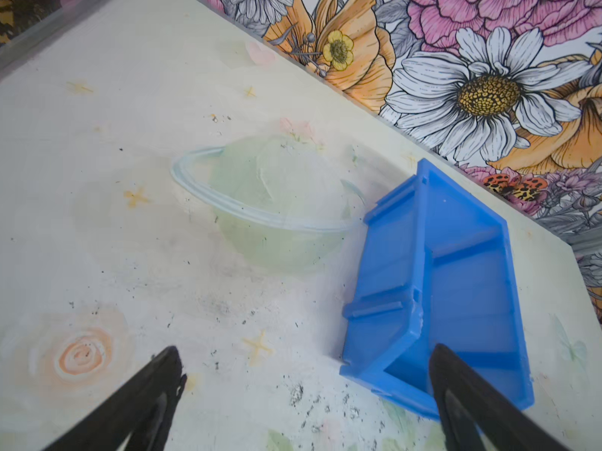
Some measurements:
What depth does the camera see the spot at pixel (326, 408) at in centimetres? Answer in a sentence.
I'd say 26.4 centimeters.
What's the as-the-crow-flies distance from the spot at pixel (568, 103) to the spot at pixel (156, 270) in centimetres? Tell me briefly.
Around 69.1 centimeters.
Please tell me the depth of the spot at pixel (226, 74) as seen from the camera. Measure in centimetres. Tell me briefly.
Roughly 37.6 centimeters.
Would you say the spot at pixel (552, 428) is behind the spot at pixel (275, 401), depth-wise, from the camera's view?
yes
